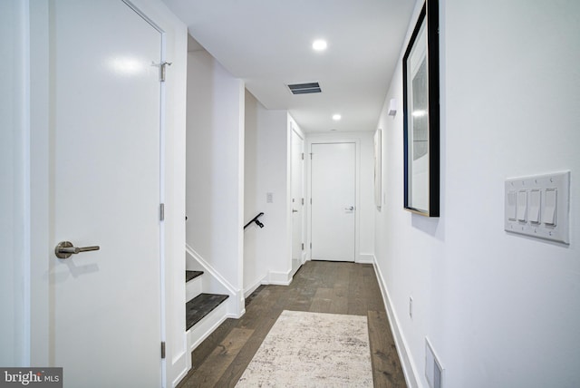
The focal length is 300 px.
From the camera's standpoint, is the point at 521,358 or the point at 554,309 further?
the point at 521,358

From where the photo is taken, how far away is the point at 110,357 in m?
1.38

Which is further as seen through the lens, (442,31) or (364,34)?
(364,34)

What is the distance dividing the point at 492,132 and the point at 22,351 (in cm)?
162

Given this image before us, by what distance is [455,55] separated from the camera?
1063 millimetres

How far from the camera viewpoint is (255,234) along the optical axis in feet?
13.3

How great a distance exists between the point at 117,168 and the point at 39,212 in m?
0.42

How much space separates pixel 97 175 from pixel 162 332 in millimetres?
1003

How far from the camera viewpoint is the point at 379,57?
2420 mm

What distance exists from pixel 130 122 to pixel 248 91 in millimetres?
2188

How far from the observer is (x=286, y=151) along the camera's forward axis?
4.04 meters

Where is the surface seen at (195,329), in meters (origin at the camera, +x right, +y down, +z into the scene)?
(-0.74, 1.05, 2.33)

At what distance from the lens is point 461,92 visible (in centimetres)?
101

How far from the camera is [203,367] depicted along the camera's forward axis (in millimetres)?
2061

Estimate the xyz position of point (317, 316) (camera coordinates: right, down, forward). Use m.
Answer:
(0.27, 1.22, 2.97)

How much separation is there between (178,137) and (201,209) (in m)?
1.23

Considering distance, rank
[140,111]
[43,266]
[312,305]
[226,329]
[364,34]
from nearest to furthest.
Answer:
[43,266]
[140,111]
[364,34]
[226,329]
[312,305]

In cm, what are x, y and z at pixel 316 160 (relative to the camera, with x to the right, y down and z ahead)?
(50, -63, 557)

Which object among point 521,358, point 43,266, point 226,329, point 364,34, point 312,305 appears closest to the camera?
point 521,358

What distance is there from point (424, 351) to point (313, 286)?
8.28ft

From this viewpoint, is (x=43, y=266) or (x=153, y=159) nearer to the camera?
(x=43, y=266)

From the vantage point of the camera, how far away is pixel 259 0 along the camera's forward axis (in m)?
1.73

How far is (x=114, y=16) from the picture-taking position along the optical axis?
1404mm
